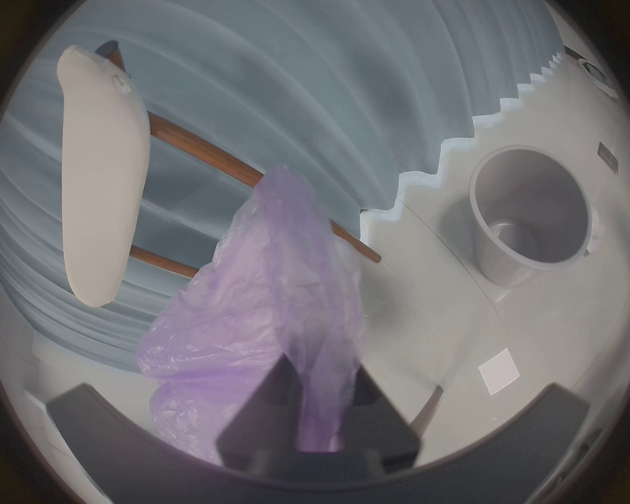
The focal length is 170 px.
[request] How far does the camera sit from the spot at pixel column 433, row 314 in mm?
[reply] 372 mm
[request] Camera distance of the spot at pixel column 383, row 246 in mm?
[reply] 546 mm
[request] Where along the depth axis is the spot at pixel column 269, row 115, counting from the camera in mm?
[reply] 315 mm
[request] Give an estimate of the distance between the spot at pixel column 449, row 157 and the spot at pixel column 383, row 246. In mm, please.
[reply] 422 mm
